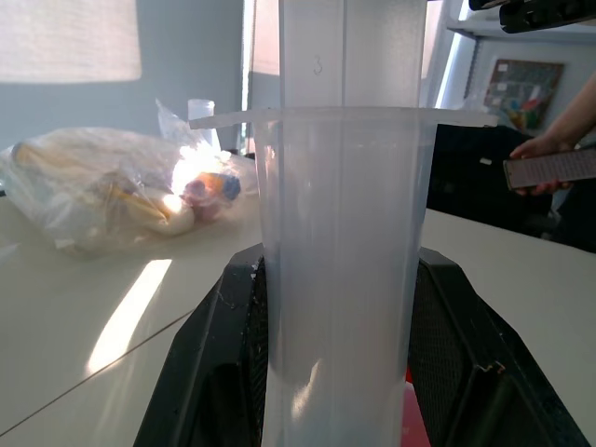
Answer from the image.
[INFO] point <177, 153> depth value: 19.6 in.
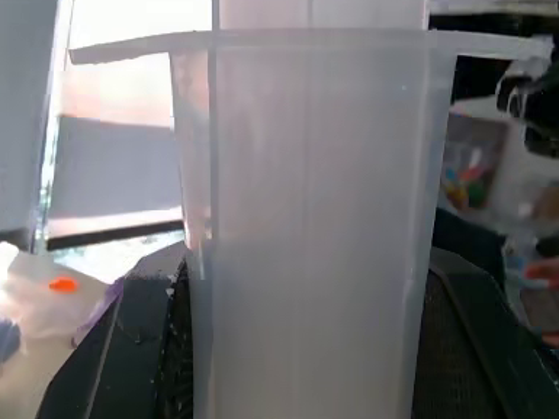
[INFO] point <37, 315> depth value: 20.7 in.
